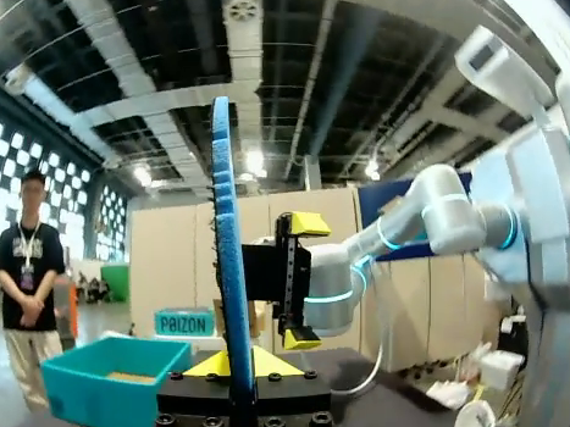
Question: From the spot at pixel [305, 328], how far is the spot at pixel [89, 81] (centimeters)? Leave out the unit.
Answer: 673.2

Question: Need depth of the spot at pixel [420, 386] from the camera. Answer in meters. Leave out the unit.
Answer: 1.731

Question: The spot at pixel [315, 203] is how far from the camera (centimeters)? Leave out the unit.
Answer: 237.8

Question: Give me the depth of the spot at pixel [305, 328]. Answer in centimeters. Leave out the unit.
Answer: 22.4

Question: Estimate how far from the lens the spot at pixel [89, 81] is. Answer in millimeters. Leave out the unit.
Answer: 4121

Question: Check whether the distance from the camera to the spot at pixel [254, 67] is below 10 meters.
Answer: yes

